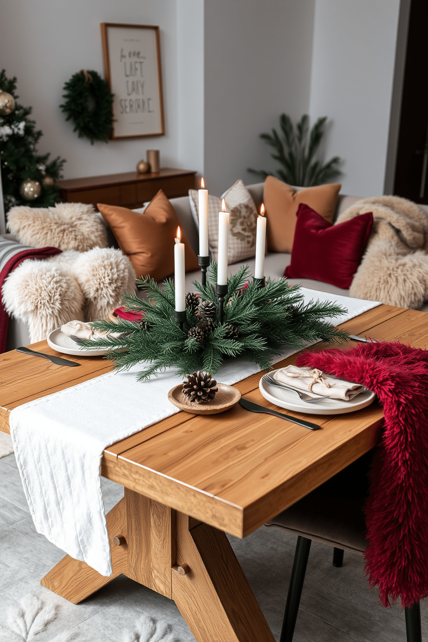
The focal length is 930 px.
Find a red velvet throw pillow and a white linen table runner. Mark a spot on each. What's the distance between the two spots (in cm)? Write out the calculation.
Red velvet throw pillow: at (328, 248), depth ≈ 401.9 cm
White linen table runner: at (92, 429), depth ≈ 216.6 cm
Difference across the image ≈ 95.9 cm
Depth difference = 401.9 - 216.6 = 185.3 cm
Distance = √(difference across the image² + depth difference²) = √(95.9² + 185.3²) = 208.6 cm
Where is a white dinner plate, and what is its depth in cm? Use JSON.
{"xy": [313, 408], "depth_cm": 220.5}
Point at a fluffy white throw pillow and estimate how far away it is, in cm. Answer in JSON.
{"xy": [58, 226], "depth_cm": 393.1}
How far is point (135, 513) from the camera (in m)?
2.41
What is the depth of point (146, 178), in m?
5.35
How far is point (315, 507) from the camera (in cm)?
235.8
